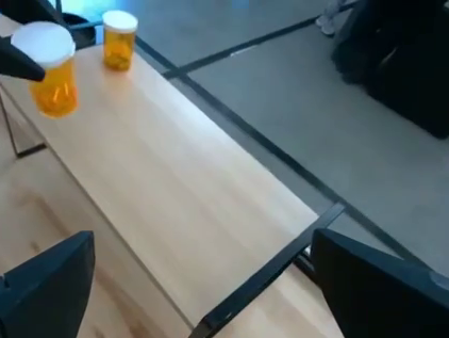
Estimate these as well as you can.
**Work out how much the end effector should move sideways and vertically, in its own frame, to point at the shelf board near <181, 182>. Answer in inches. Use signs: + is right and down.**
-0.4, 2.8

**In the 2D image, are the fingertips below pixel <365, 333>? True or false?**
false

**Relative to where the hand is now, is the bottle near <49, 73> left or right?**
left

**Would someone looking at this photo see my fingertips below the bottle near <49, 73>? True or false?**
true

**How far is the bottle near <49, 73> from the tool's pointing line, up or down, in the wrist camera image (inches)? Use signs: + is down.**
-1.8

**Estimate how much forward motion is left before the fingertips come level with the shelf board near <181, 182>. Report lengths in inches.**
10.4

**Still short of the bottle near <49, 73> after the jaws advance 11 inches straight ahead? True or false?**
false

